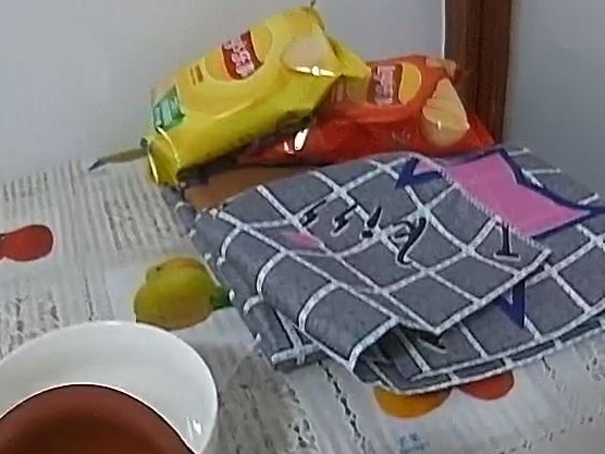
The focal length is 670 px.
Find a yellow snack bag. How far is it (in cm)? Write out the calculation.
Pixel: (257, 84)
Opposite edges: (148, 144), (333, 41)
Size in pixels = sqrt((333 - 148)**2 + (144 - 41)**2) = 212 px
True size ~ 16.2 cm
Depth = focal length * true size / size in pixels = 670 * 16.2 / 212 = 51.2 cm
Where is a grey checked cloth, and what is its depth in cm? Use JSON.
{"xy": [414, 271], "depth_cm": 38.8}
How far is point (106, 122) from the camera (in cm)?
61.0
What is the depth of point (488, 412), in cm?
34.0
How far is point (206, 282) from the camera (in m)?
0.44
